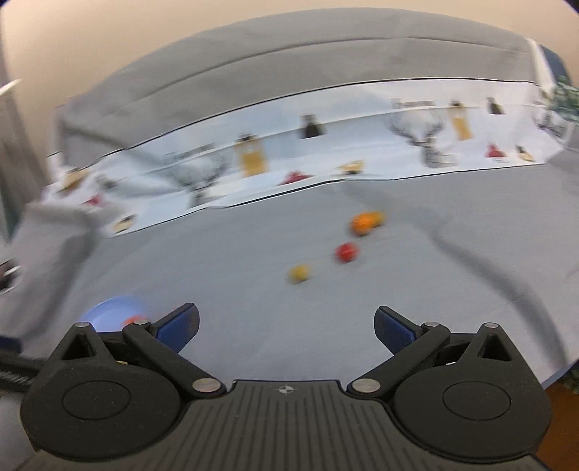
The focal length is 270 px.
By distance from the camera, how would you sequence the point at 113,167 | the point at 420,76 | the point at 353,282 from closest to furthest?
the point at 353,282
the point at 420,76
the point at 113,167

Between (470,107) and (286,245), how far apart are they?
673 millimetres

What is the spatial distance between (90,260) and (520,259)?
89.6 cm

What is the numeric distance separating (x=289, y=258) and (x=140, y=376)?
15.48 inches

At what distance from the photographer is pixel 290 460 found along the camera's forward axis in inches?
1.40

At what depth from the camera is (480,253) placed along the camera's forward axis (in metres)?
0.358

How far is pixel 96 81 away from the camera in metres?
0.629

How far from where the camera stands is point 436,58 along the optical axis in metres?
0.535

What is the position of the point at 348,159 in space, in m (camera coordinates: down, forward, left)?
(-0.204, 0.630, -0.147)

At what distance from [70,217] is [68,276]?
0.136 meters

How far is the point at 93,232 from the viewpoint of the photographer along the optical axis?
0.558 metres

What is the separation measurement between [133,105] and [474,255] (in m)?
0.833

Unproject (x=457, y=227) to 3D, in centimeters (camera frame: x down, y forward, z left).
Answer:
(-2.7, 40.8, -29.8)

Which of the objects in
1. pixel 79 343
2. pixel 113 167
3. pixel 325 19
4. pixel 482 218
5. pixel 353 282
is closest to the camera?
pixel 79 343

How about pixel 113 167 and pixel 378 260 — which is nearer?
pixel 378 260

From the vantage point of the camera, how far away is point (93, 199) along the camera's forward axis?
574mm

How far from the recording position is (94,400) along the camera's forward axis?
0.135 ft

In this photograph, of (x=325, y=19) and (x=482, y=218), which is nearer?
(x=482, y=218)

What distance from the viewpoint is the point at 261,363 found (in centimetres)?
31.0

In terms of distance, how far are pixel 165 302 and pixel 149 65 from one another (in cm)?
60.1

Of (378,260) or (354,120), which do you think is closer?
(378,260)

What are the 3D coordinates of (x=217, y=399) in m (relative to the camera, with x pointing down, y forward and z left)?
(0.035, 0.052, 0.016)

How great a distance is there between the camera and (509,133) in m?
0.570
